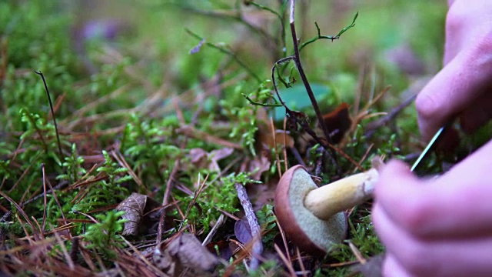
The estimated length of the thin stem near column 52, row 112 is 53 mm.
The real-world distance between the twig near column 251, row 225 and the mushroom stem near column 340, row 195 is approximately 53 mm.
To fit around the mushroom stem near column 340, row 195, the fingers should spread 14 mm.
